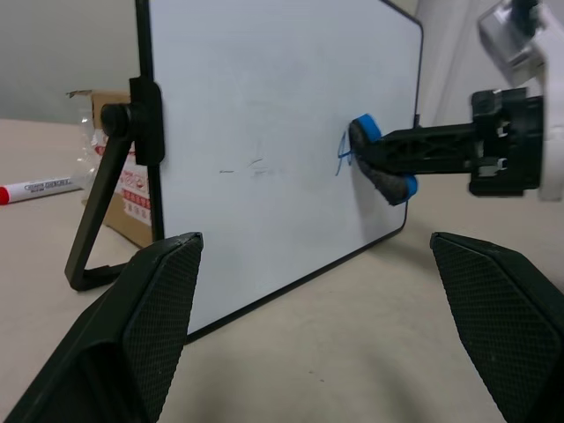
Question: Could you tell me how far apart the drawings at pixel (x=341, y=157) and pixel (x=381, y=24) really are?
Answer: Approximately 3.8 in.

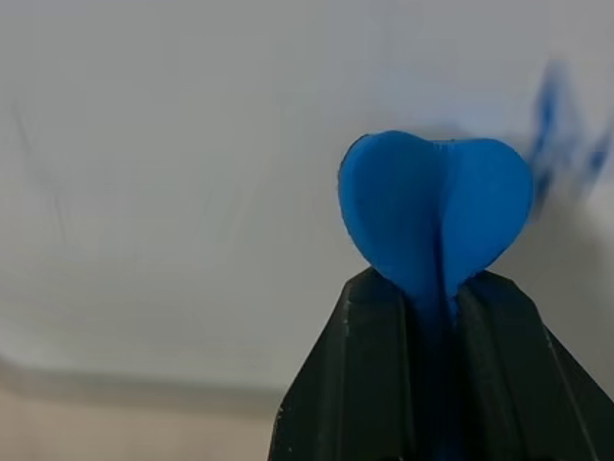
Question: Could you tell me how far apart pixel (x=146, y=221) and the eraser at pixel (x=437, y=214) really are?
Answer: Approximately 2.6 in.

